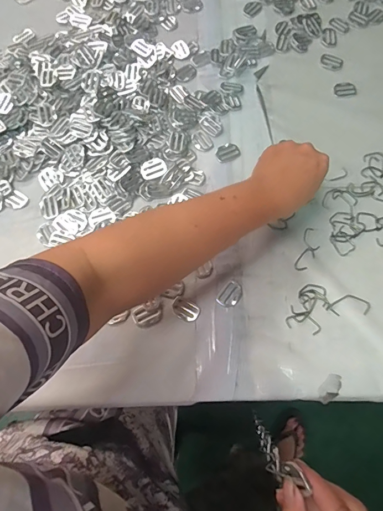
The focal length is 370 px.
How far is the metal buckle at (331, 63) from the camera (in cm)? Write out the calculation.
Opposite edges: (320, 62), (343, 62)
Real size: about 3.5 cm
Apparent size = 343 - 320 = 23 px
Depth = focal length * real size / apparent size = 370 * 3.5 / 23 = 56.3 cm
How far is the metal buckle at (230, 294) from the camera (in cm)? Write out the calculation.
Opposite edges: (238, 283), (222, 306)
Real size: about 3.5 cm
Apparent size = sqrt((238 - 222)^2 + (306 - 283)^2) = 28 px
Depth = focal length * real size / apparent size = 370 * 3.5 / 28 = 46.2 cm
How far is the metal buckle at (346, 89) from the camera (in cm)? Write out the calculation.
Opposite edges: (333, 90), (356, 89)
Real size: about 3.5 cm
Apparent size = sqrt((356 - 333)^2 + (90 - 89)^2) = 23 px
Depth = focal length * real size / apparent size = 370 * 3.5 / 23 = 56.3 cm
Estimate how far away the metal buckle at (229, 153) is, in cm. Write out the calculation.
Opposite edges: (217, 158), (238, 147)
Real size: about 3.3 cm
Apparent size = sqrt((238 - 217)^2 + (158 - 147)^2) = 24 px
Depth = focal length * real size / apparent size = 370 * 3.3 / 24 = 50.9 cm
